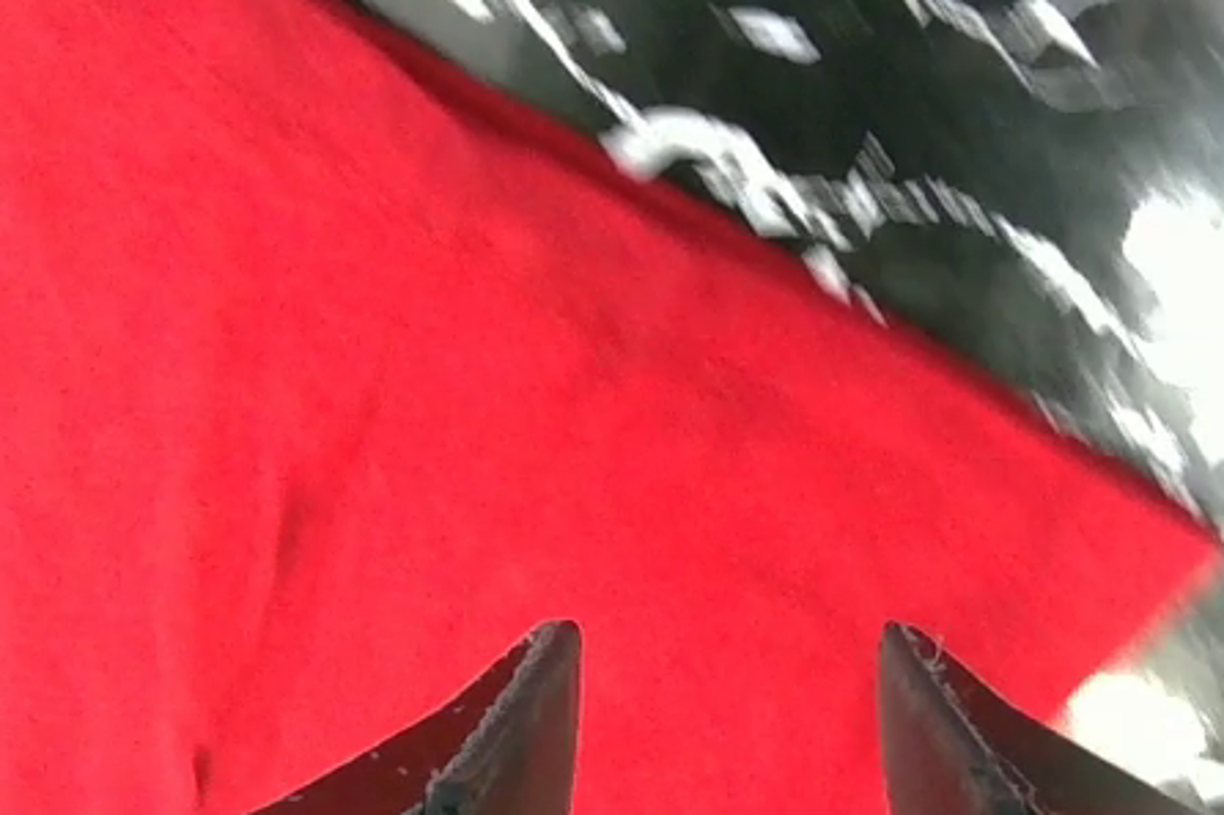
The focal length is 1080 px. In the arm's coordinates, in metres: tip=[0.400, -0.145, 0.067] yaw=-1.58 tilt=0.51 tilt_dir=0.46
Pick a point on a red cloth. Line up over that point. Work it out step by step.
Red cloth: pixel (292, 374)
Where the gripper would land: (800, 499)
Gap right in the image ~ -0.099 m
Gap up in the image ~ 0.019 m
Image right, in the arm's axes = (cos(yaw), sin(yaw)) = (cos(-1.58), sin(-1.58)) = (-0.009, -1.000)
Image up, in the arm's axes = (-sin(yaw), cos(yaw)) = (1.000, -0.009)
Move = gap right * image right + gap up * image up = -0.099 * (-0.009, -1.000) + 0.019 * (1.000, -0.009) = (0.020, 0.099) m
New position = tip + move = (0.400, -0.145) + (0.020, 0.099) = (0.420, -0.046) m
Distance to move = sqrt(0.020**2 + 0.099**2) = 0.101 m
Lined up to begin with (within 0.02 m)? 0.101 >= 0.02, so no
